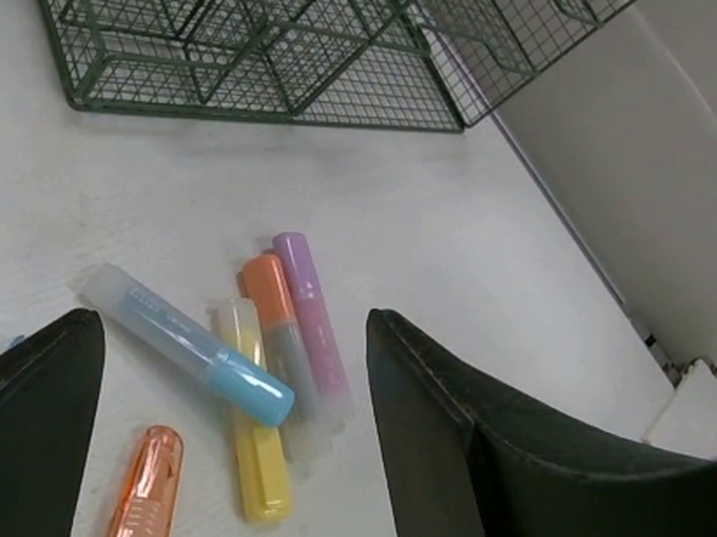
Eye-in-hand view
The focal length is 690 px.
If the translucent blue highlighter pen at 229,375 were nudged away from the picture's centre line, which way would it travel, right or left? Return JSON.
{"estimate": "left"}
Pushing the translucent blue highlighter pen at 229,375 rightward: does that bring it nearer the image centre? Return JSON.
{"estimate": "yes"}
